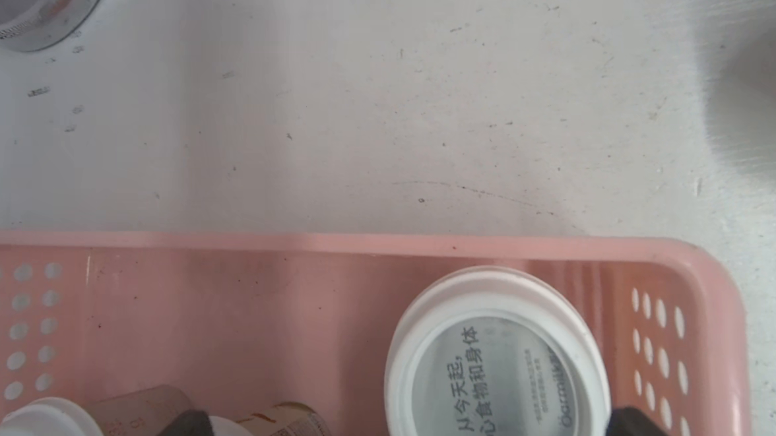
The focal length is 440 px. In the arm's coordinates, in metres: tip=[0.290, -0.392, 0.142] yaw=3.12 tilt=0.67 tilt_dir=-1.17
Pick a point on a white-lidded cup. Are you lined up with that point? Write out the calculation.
White-lidded cup: at (496, 381)
Where the gripper would land, going straight down: (434, 357)
Gap right in the image ≈ 0.019 m
Gap up in the image ≈ -0.005 m
Image right, in the arm's axes = (cos(yaw), sin(yaw)) = (cos(3.12), sin(3.12)) = (-1.000, 0.022)
Image up, in the arm's axes = (-sin(yaw), cos(yaw)) = (-0.022, -1.000)
Move = gap right × image right + gap up × image up = 0.019 × (-1.000, 0.022) + (-0.005) × (-0.022, -1.000) = (-0.019, 0.005) m
Target = tip + move = (0.290, -0.392) + (-0.019, 0.005) = (0.271, -0.387) m
Length of the move = √((-0.019)² + 0.005²) = 0.01965 m
Lined up (within 0.02 m)? 0.01965 < 0.02, so yes
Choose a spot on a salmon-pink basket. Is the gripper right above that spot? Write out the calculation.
Salmon-pink basket: at (258, 320)
Where the gripper would land, going straight down: (434, 357)
Gap right in the image ≈ -0.114 m
Gap up in the image ≈ -0.007 m, ignoring height (the point only appears above the landing spot because of the viewpoint)
Image right, in the arm's axes = (cos(yaw), sin(yaw)) = (cos(3.12), sin(3.12)) = (-1.000, 0.022)
Image up, in the arm's axes = (-sin(yaw), cos(yaw)) = (-0.022, -1.000)
Move = gap right × image right + gap up × image up = -0.114 × (-1.000, 0.022) + (-0.007) × (-0.022, -1.000) = (0.114, 0.004) m
Target = tip + move = (0.290, -0.392) + (0.114, 0.004) = (0.404, -0.388) m
Length of the move = √(0.114² + 0.004²) = 0.114 m
Lined up (within 0.02 m)? 0.114 ≥ 0.02, so no
